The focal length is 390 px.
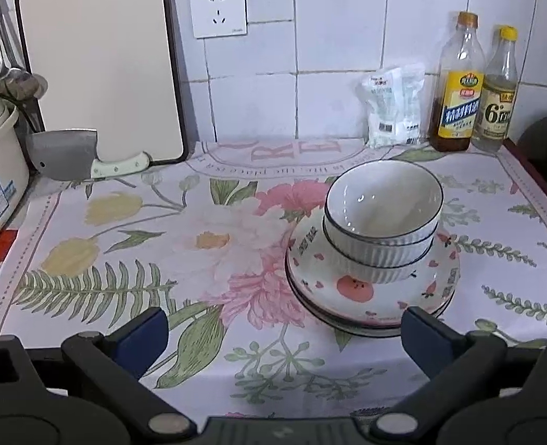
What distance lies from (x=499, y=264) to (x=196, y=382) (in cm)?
41.1

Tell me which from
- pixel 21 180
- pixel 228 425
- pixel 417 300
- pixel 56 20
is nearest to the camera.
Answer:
pixel 228 425

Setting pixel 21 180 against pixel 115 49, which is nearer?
pixel 115 49

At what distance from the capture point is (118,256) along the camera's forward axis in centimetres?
50.6

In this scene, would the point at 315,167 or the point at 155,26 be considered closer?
the point at 155,26

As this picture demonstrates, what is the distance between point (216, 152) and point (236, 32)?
214mm

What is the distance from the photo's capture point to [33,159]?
628 mm

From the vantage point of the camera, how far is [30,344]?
0.398 meters

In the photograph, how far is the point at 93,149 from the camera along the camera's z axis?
633 mm

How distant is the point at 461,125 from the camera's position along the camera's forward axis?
630 mm

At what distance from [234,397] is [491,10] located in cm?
72.7

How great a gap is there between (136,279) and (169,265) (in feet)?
0.157

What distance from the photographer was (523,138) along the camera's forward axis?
71.5cm

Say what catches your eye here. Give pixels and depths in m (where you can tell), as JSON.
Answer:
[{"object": "floral tablecloth", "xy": [150, 254], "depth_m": 0.507}, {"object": "cleaver", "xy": [67, 153], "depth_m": 0.630}, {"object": "white plastic packet", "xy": [393, 107], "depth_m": 0.628}, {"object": "clear vinegar bottle", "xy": [497, 91]}]

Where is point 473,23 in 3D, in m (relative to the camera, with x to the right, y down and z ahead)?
(0.330, -0.330, 0.520)

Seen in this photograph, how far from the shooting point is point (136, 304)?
44.7 cm

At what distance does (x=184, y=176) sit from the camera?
24.89 inches

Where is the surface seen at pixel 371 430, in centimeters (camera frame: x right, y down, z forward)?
(1.7, 3.7, 6.0)
